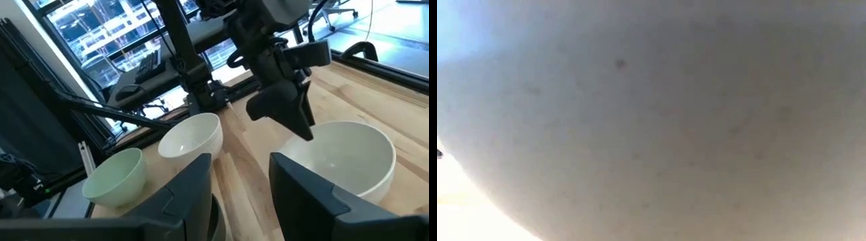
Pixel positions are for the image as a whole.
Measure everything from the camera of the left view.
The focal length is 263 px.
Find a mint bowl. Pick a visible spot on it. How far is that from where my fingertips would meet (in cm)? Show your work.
Where the fingertips would meet: pixel (243, 164), depth ≈ 10.9 cm
Mint bowl: pixel (114, 173), depth ≈ 63.6 cm
Forward = object depth - fingertip depth = 63.6 - 10.9 = 52.7 cm
Right of the fingertips ≈ -26.2 cm
Down from the fingertips ≈ 11.2 cm
Straight-line distance = sqrt(forward^2 + right^2 + down^2) = sqrt(52.7^2 + (-26.2)^2 + 11.2^2) = 59.9 cm
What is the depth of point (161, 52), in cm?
139.5
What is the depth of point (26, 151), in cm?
284.1
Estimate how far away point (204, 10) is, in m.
0.37
